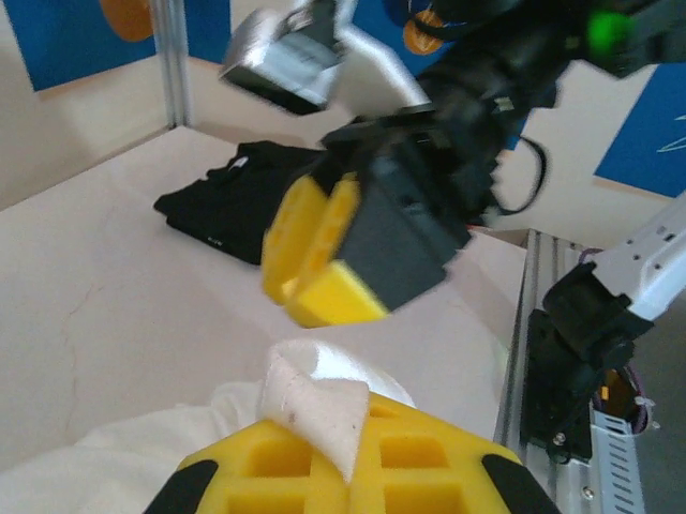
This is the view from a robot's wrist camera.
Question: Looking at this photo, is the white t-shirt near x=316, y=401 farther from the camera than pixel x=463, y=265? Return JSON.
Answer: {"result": false}

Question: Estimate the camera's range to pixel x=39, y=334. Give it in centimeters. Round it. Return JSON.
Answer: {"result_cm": 44}

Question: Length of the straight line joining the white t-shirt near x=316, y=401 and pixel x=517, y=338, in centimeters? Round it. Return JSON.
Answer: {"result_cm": 52}

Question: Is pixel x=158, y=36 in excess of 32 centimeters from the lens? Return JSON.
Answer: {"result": true}

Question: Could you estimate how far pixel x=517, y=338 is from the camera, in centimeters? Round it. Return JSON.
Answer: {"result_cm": 53}

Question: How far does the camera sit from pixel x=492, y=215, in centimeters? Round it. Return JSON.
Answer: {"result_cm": 19}

